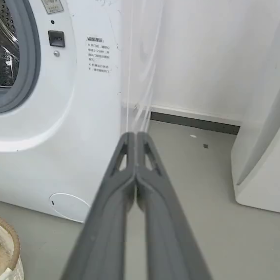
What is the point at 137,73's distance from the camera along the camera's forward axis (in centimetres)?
45.4

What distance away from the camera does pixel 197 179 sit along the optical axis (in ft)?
2.556

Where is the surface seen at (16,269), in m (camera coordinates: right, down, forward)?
(-0.218, 0.229, 0.430)

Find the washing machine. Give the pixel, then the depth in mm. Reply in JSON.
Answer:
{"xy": [23, 147], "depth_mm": 468}

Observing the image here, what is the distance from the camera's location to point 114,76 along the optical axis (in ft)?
1.075

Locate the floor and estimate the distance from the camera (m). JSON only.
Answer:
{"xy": [261, 256], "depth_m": 0.608}

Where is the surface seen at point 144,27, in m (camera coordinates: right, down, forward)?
(0.007, -0.205, 0.429)

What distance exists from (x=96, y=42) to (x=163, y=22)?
1.709 ft

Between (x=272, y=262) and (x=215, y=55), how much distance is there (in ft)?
1.955

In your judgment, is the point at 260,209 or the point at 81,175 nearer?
the point at 81,175

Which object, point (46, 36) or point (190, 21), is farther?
point (190, 21)

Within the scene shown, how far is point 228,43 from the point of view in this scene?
741mm

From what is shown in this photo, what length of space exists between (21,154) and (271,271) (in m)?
0.621

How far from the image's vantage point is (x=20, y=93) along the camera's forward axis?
405 millimetres

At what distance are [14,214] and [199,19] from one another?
0.766 meters

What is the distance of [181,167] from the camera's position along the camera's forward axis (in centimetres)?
81.2

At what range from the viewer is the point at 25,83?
388 mm

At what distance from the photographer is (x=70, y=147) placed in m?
0.435
